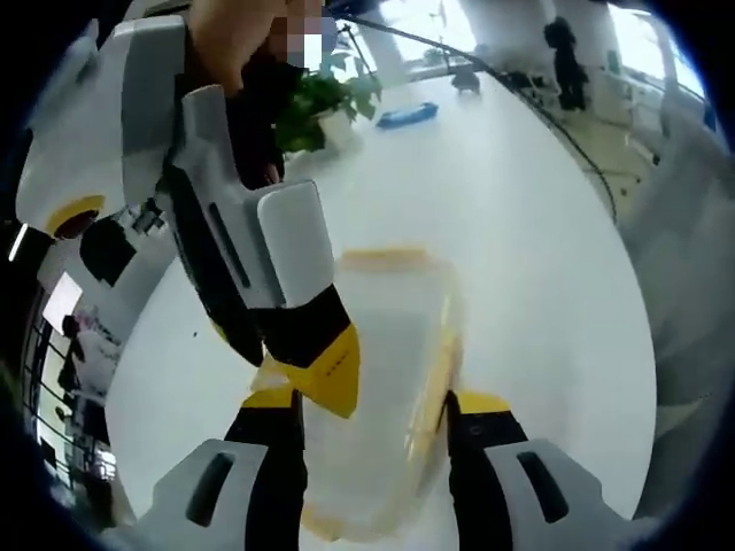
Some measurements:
camera to pixel (419, 154) distance pls
Roughly 414 millimeters
Looking at this photo, would you say pixel (428, 71) is nearer to the camera than pixel (353, 154)? (yes/no)
No
Depth-wise, which is further back, pixel (402, 385) or pixel (191, 342)?
Pixel (191, 342)
